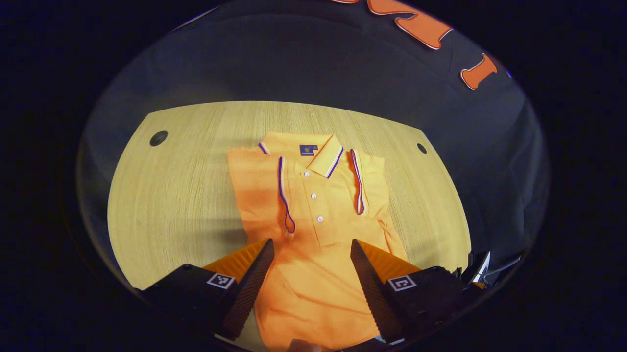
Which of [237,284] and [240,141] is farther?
[240,141]

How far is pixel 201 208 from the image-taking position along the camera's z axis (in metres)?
0.210

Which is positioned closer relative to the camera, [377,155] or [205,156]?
[205,156]

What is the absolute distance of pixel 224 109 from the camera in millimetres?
338

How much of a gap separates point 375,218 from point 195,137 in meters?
0.438

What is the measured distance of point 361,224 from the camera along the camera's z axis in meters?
0.269

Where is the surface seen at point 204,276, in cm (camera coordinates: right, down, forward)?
(-6.6, 6.8, 5.9)

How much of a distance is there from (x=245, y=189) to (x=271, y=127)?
0.187 metres

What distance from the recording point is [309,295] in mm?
179

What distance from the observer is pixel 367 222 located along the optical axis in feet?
0.898

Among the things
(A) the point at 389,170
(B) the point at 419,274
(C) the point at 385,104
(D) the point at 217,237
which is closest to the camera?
(B) the point at 419,274

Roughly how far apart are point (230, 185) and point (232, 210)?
0.052 meters

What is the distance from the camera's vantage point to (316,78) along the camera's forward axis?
32.4cm

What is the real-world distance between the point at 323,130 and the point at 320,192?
19.6 cm

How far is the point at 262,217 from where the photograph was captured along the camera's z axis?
0.225 metres

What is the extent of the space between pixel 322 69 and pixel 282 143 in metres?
0.236

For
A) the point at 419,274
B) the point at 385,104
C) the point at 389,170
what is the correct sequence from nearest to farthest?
the point at 419,274
the point at 389,170
the point at 385,104

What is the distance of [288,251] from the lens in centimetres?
21.3

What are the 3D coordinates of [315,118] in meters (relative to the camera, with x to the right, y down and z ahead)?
(0.006, -0.188, 0.401)

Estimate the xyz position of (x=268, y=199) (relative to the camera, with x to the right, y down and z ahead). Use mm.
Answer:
(-72, 38, 243)

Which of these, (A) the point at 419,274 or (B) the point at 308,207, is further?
(B) the point at 308,207

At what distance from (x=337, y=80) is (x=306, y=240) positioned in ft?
1.390

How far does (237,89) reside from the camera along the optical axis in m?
0.321
